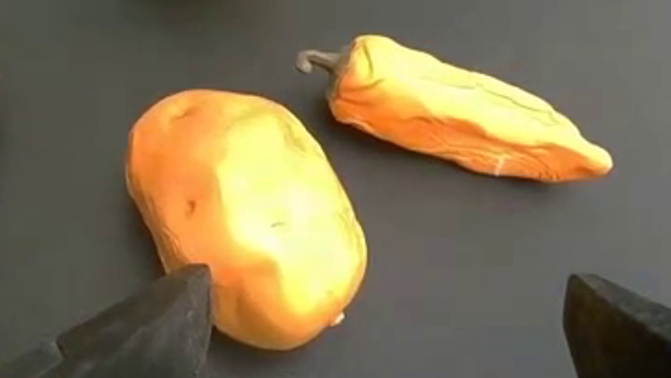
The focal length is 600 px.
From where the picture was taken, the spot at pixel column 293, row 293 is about 167 mm away.
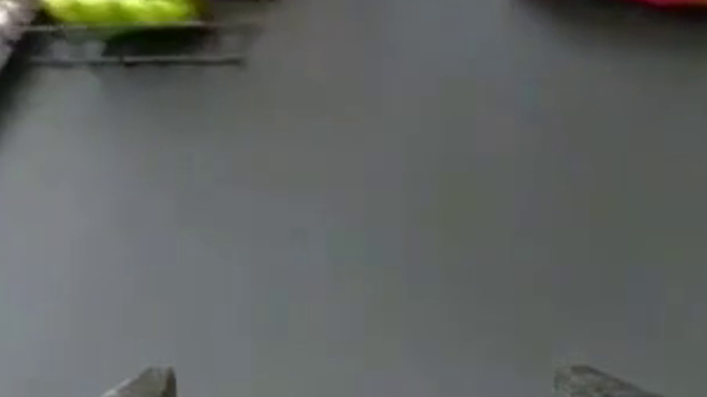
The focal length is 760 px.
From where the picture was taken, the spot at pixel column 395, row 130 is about 389 mm away.
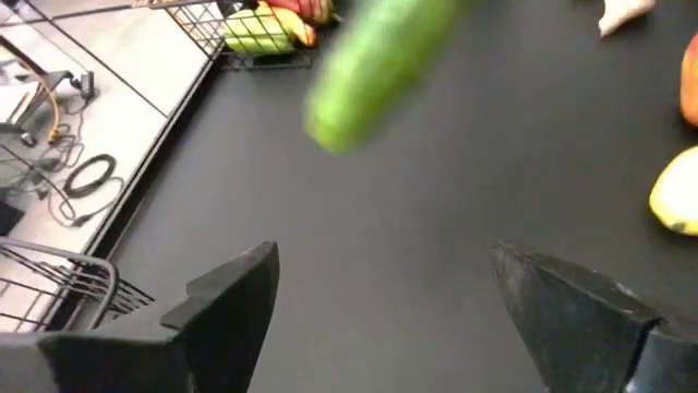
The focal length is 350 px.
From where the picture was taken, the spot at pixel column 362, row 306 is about 297 mm away.
